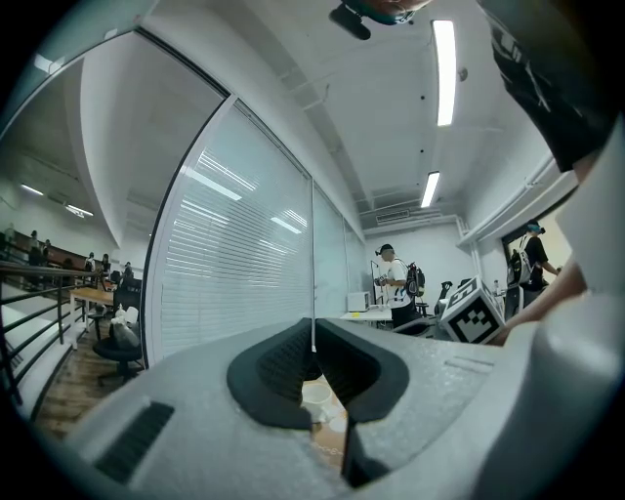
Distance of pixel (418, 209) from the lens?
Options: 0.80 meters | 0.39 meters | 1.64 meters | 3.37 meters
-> 3.37 meters
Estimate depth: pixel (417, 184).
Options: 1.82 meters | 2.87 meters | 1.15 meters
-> 2.87 meters
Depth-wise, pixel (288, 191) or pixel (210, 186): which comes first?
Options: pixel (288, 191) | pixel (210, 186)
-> pixel (210, 186)
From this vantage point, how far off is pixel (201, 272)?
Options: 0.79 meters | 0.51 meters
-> 0.51 meters
